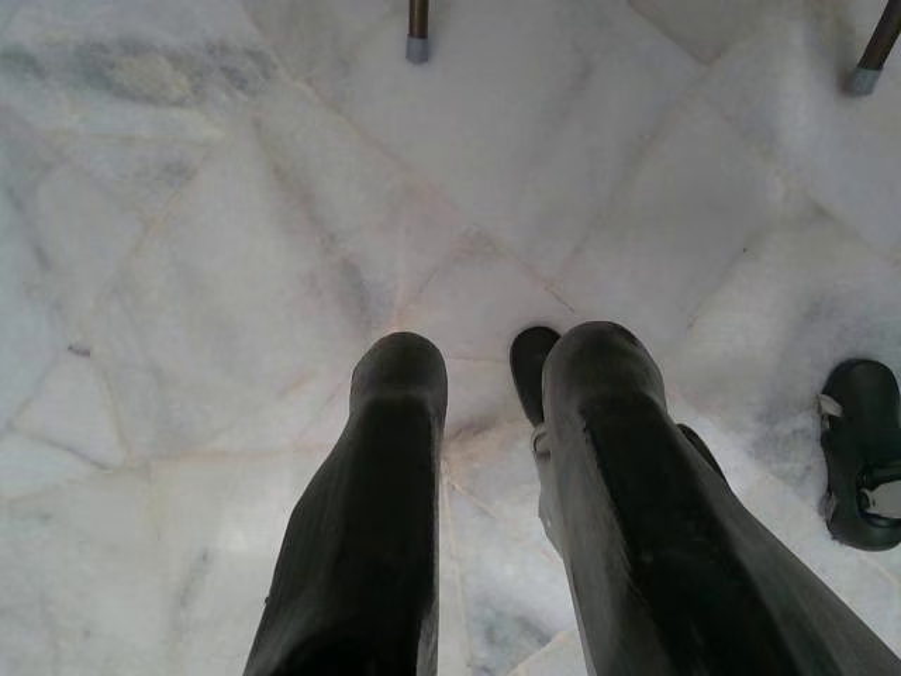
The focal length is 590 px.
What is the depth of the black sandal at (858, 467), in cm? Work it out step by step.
True size ≈ 18.3 cm
Edges: (858, 358), (858, 548)
Apparent size = 548 - 358 = 190 px
Depth = focal length * true size / apparent size = 590 * 18.3 / 190 = 56.8 cm
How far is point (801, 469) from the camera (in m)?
0.588
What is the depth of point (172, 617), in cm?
69.1
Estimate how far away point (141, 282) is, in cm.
66.5
